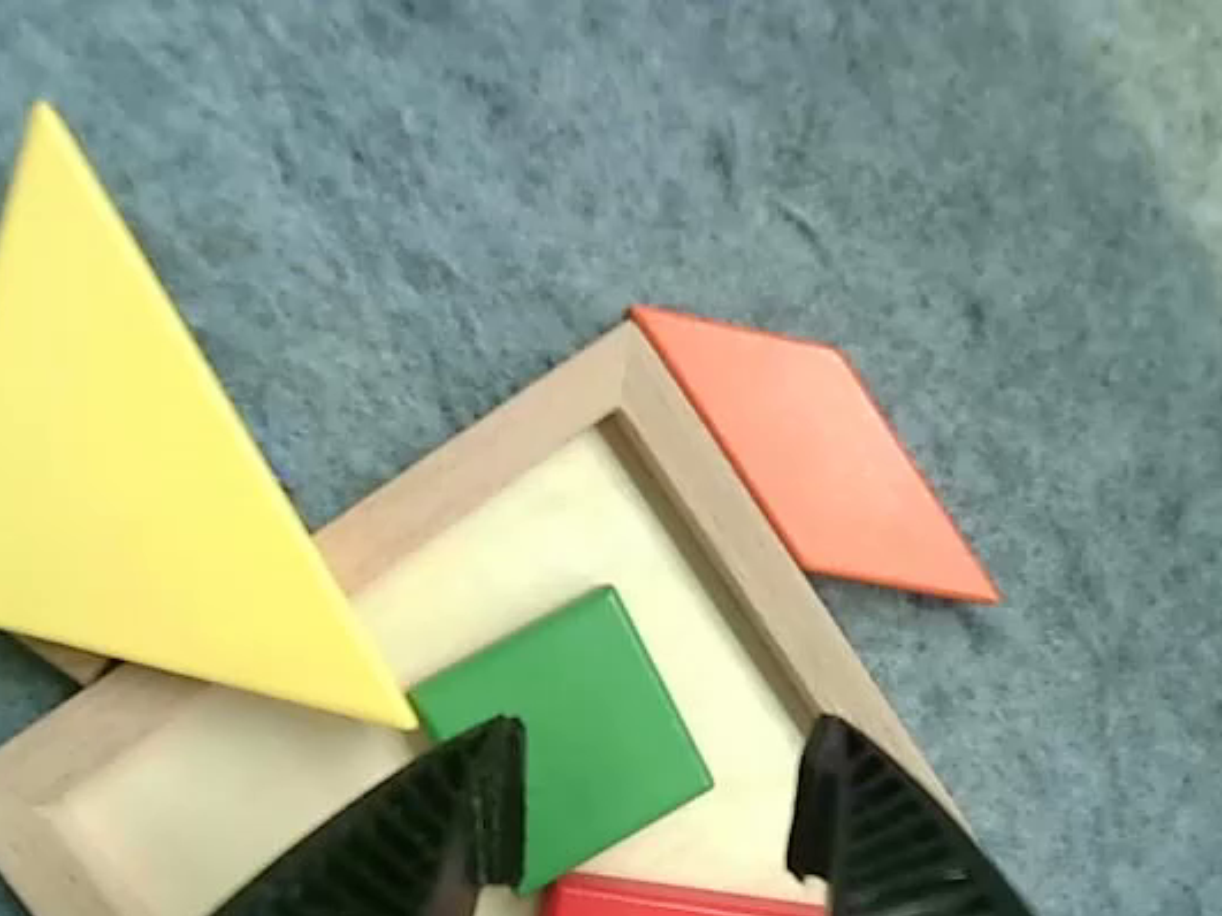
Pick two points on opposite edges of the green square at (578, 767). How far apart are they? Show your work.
Physical span ≈ 3.5 cm
Endpoints: (507, 637), (619, 840)
Apparent span = √((619 - 507)² + (840 - 637)²) = 232 px
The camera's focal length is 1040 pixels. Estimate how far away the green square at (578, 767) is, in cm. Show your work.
Distance = focal length · physical span / apparent span = 1040 · 3.5 / 232 = 15.7 cm
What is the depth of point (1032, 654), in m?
0.180
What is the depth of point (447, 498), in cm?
15.4
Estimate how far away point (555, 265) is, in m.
0.165
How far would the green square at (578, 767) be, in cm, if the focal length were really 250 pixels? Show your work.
Distance = focal length · physical span / apparent span = 250 · 3.5 / 232 = 3.8 cm
